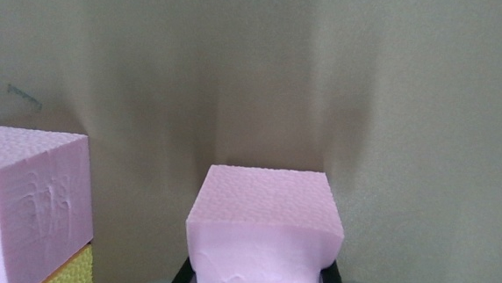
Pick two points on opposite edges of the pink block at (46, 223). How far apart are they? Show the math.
Actual span ≈ 7.3 cm
Endpoints: (46, 132), (46, 278)
Span in the image = 278 - 132 = 146 px
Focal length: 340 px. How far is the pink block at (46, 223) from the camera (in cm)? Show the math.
Depth = focal length · actual span / span in the image = 340 · 7.3 / 146 = 17.0 cm
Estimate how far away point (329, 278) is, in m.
0.131
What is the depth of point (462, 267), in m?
0.194
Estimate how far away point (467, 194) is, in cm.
18.3
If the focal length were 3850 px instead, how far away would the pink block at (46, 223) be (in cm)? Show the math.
Depth = focal length · actual span / span in the image = 3850 · 7.3 / 146 = 192.5 cm
